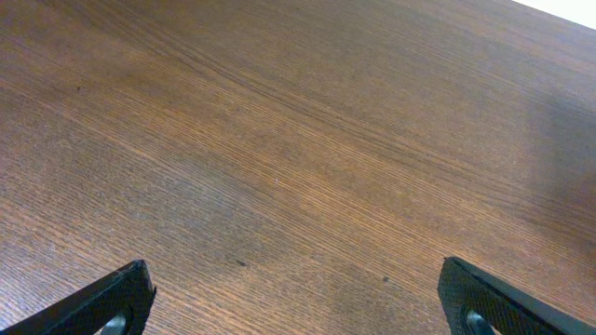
- Who's farther from the camera here, the point at (211, 96) or the point at (241, 178)?
- The point at (211, 96)
- which is nearer, the point at (408, 289) or the point at (349, 143)
- The point at (408, 289)
- Could you estimate how far the point at (392, 239) is from the camera?
- Approximately 0.224 metres
- The point at (213, 263) and the point at (376, 174): which one is nearer to the camera?
- The point at (213, 263)
